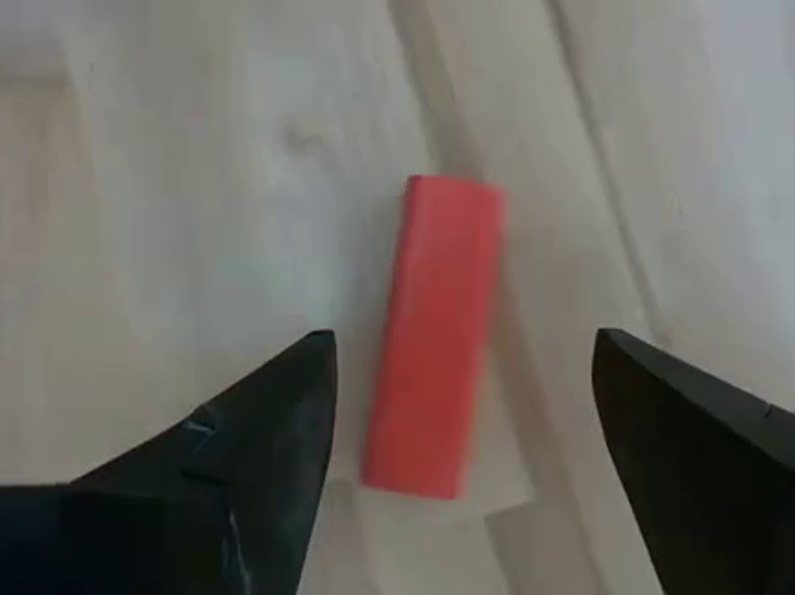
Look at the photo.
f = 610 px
- 2 inches forward along the gripper axis — would that still leave it short of the red bar block at (435,337)?
A: Yes
B: No
- B
- How far across, left or right, is the red bar block at (435,337) from the jaws?
- Left by 0.3 inches
